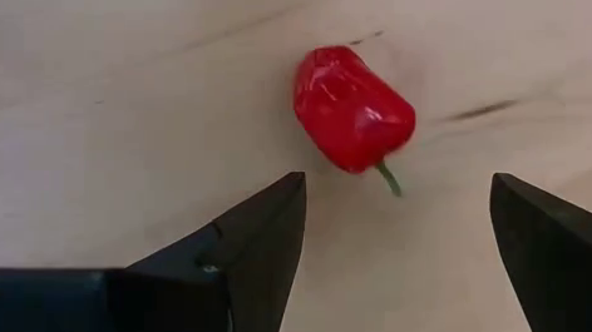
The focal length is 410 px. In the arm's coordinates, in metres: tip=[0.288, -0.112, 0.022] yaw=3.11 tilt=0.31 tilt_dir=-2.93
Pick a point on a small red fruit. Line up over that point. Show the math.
Small red fruit: pixel (354, 109)
Going straight down, the gripper lands at: (375, 178)
Error right in the picture ≈ -0.007 m
Error up in the picture ≈ 0.021 m
Picture right, in the arm's axes = (cos(yaw), sin(yaw)) = (cos(3.11), sin(3.11)) = (-1.000, 0.032)
Picture up, in the arm's axes = (-sin(yaw), cos(yaw)) = (-0.032, -1.000)
Move = error right × picture right + error up × picture up = -0.007 × (-1.000, 0.032) + 0.021 × (-0.032, -1.000) = (0.006, -0.021) m
Target = tip + move = (0.288, -0.112) + (0.006, -0.021) = (0.294, -0.133) m
Length of the move = √(0.006² + (-0.021)²) = 0.022 m
Lined up before moving (within 0.02 m)? 0.022 ≥ 0.02, so no
